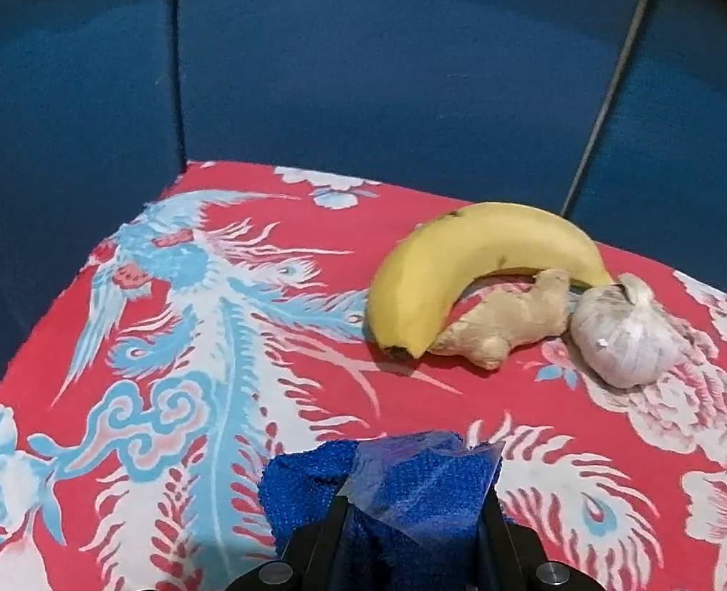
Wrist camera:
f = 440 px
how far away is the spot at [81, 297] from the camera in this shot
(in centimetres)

20.3cm.

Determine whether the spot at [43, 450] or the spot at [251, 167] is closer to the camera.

The spot at [43, 450].

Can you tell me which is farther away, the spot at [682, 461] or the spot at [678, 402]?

The spot at [678, 402].

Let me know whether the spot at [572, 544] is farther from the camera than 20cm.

No.

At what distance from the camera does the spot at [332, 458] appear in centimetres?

11.2cm.

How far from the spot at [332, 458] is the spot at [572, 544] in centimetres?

9.3cm.

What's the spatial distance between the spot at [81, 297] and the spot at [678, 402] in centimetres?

31.4cm.

